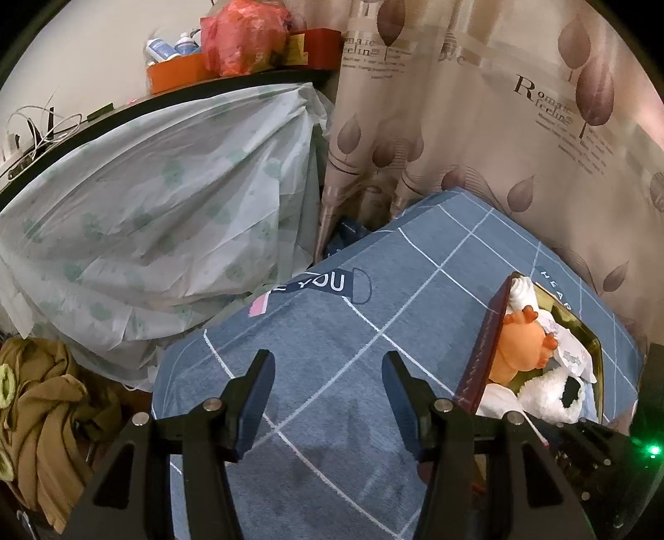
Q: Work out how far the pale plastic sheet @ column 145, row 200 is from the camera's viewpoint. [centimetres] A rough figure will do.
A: 40 centimetres
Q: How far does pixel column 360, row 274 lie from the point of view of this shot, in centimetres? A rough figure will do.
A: 26 centimetres
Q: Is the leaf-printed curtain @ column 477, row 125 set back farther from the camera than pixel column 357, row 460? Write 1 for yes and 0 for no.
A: 1
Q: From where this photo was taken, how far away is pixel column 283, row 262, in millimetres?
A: 751 millimetres
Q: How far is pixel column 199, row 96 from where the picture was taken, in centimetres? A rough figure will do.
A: 36 centimetres
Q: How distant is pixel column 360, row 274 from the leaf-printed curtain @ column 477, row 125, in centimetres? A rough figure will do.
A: 41 centimetres
